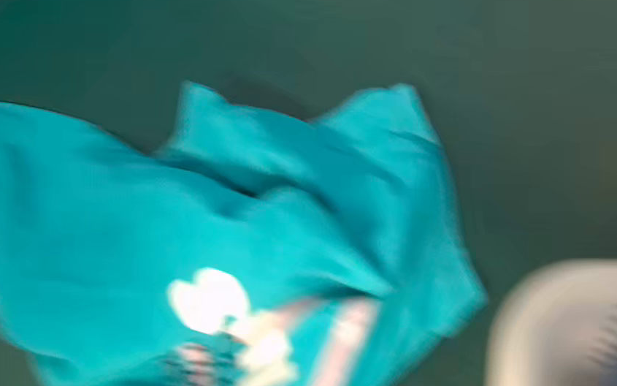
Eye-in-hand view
Let me know the depth of the teal t-shirt located at (204, 248).
Approx. 10.9 inches.
Is the spot at pixel (562, 322) less than 3 inches away from where the picture was taken? Reply YES or NO.
NO.
Of the spot at pixel (463, 2) and the spot at pixel (223, 12), which is a longer way from the camera?
The spot at pixel (223, 12).
